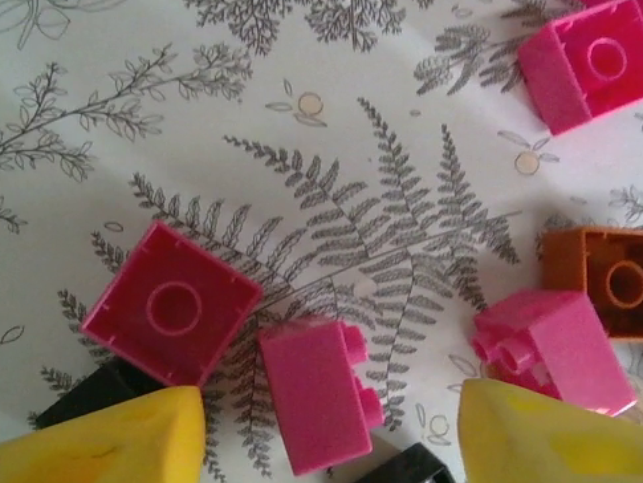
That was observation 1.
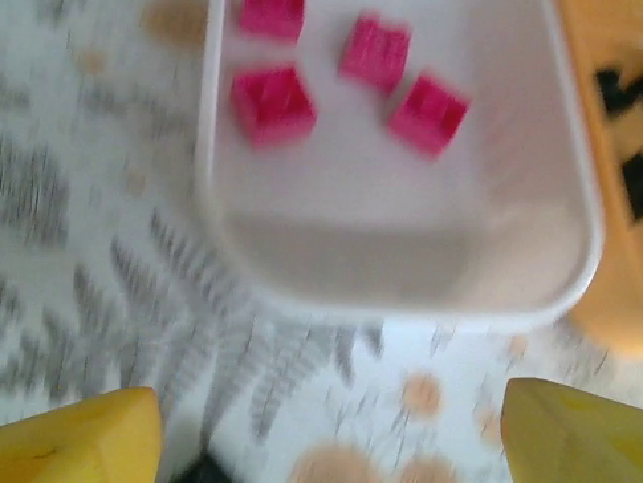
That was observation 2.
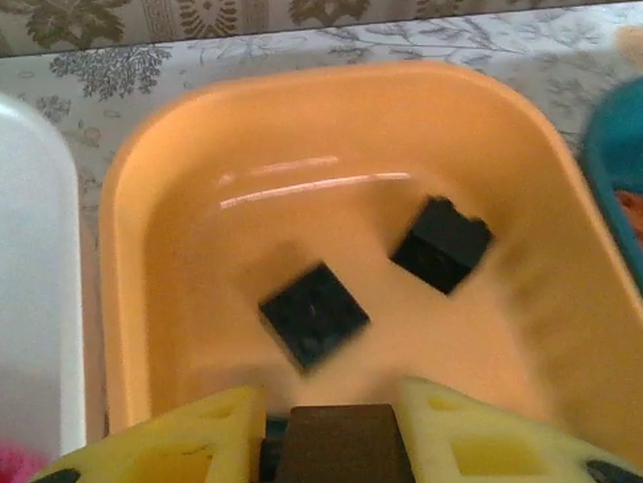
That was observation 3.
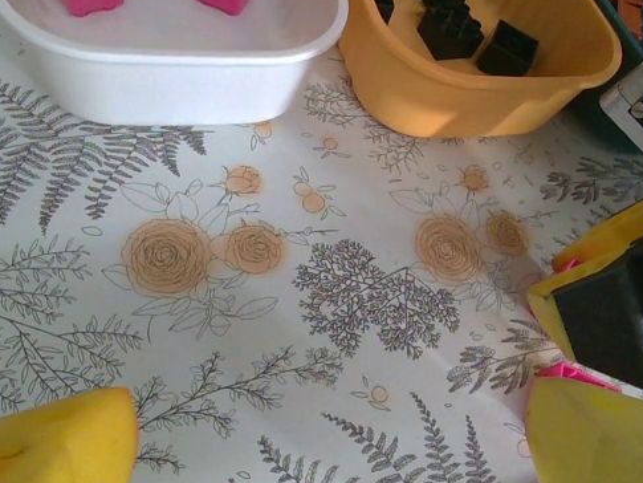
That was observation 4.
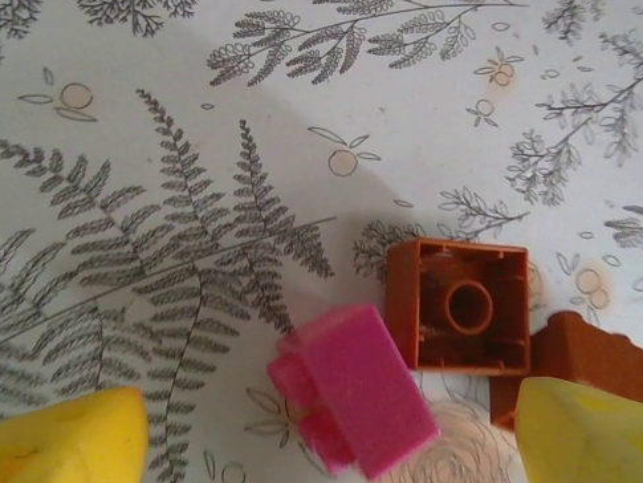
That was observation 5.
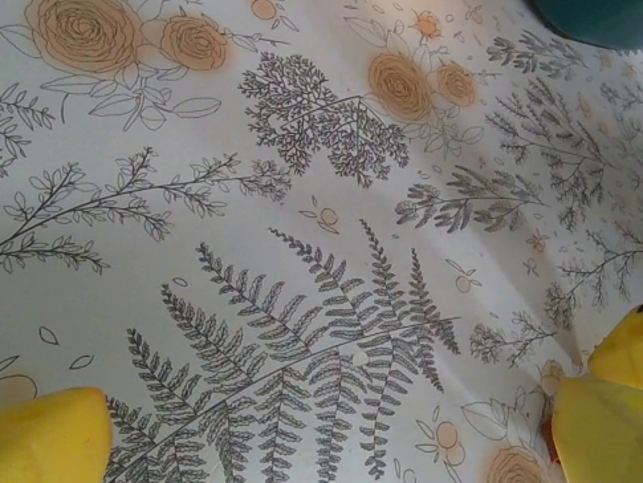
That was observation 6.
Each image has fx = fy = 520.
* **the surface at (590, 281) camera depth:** 28.7cm
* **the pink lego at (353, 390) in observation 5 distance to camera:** 10.7cm
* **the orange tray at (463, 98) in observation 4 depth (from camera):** 26.9cm
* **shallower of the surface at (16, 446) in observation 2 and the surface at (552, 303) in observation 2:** the surface at (16, 446) in observation 2
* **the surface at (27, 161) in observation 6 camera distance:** 16.4cm
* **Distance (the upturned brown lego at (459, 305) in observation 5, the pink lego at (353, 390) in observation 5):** 4.4cm
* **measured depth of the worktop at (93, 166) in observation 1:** 14.6cm
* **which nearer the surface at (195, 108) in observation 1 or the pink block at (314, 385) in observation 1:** the pink block at (314, 385) in observation 1
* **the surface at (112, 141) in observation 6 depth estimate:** 18.0cm
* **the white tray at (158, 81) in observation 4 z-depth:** 23.0cm
